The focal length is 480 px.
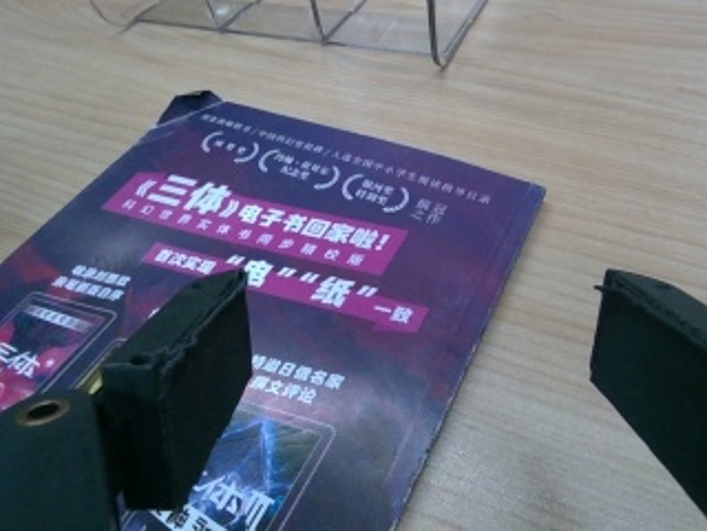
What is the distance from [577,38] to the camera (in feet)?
0.851

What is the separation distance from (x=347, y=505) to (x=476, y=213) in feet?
0.368

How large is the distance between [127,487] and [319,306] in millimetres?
102

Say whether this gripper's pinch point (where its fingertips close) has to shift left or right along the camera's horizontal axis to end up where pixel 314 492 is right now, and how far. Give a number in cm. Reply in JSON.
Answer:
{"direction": "left", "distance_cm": 2.5}

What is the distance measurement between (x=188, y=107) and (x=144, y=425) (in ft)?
0.707

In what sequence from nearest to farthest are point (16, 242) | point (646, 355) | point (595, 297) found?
point (646, 355) → point (595, 297) → point (16, 242)

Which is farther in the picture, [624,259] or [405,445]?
[624,259]

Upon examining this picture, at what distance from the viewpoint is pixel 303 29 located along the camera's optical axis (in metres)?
0.308

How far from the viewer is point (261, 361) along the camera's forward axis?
0.518 feet

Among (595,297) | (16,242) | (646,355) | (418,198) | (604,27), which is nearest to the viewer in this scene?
(646,355)

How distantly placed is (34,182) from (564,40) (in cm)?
29.2

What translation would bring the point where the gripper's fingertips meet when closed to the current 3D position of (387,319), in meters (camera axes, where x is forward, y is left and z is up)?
(0.049, 0.003, -0.012)

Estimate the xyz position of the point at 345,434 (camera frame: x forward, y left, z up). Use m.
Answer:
(0.140, 0.002, -0.049)

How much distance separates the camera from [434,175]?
0.648 ft

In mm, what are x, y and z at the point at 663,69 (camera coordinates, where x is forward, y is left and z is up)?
(232, -157, 99)

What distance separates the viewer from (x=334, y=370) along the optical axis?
0.499 ft

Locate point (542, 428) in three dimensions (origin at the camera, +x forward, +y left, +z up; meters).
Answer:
(0.139, -0.056, -0.048)

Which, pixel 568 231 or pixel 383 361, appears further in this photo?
pixel 568 231

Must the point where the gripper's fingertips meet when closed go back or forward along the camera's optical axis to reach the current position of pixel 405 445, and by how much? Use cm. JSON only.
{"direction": "forward", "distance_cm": 2.4}

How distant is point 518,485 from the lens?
5.15 inches

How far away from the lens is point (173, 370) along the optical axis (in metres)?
0.068

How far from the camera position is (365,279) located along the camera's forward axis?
0.172 metres

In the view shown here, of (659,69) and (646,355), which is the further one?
(659,69)

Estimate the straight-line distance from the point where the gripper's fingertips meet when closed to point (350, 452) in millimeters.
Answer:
55

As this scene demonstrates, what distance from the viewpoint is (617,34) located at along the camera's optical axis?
0.257 m

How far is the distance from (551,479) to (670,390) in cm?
6.8

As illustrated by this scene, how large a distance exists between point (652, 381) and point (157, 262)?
0.172 m
